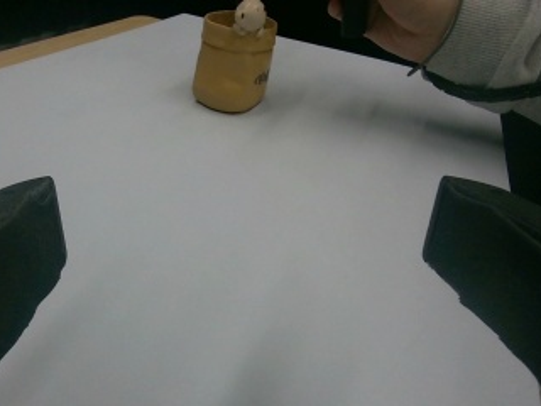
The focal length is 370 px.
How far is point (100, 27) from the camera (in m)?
0.611
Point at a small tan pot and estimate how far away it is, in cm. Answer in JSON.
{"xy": [232, 63], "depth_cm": 33.8}
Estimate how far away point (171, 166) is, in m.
0.289
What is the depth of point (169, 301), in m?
0.194
